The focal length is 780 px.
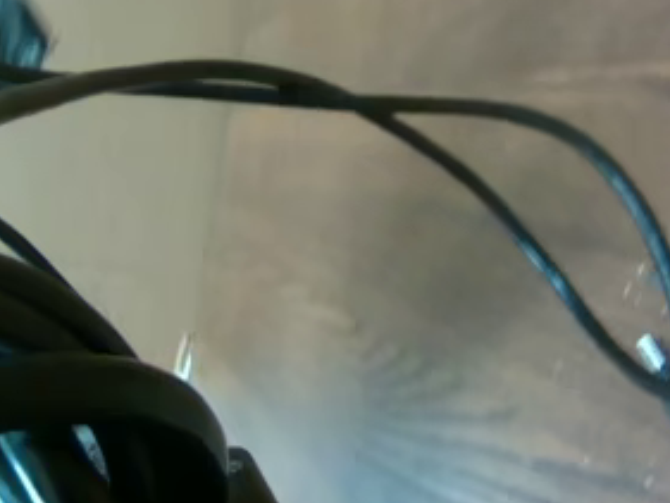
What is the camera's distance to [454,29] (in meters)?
0.487

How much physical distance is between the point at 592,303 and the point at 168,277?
689mm

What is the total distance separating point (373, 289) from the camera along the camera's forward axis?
540 millimetres

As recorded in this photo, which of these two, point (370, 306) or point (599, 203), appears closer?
point (599, 203)

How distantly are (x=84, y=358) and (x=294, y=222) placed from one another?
0.622 m

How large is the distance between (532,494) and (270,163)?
475 mm

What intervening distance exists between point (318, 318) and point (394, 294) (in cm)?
12.2

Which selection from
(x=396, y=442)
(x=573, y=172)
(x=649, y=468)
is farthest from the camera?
(x=396, y=442)

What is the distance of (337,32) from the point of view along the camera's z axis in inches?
26.04

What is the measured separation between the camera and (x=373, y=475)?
0.508 m

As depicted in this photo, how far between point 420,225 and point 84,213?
1.824 feet

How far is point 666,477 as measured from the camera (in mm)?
312

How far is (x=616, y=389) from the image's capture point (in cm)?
33.7

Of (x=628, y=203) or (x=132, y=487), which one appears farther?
(x=628, y=203)

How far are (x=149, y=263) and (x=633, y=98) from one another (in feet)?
2.326

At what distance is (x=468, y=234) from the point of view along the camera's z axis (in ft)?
1.465

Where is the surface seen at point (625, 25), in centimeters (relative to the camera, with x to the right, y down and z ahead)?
(12.4, -9.9, 35.6)

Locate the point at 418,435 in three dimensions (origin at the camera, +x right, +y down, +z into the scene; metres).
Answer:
(0.045, 0.104, 0.464)

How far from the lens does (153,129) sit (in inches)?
36.80

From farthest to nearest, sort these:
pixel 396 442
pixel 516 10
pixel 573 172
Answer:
pixel 396 442 > pixel 516 10 > pixel 573 172

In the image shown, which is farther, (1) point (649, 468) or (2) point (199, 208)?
(2) point (199, 208)

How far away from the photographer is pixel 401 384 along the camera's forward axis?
0.491 metres

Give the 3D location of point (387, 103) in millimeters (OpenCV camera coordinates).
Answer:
(34, -103, 544)
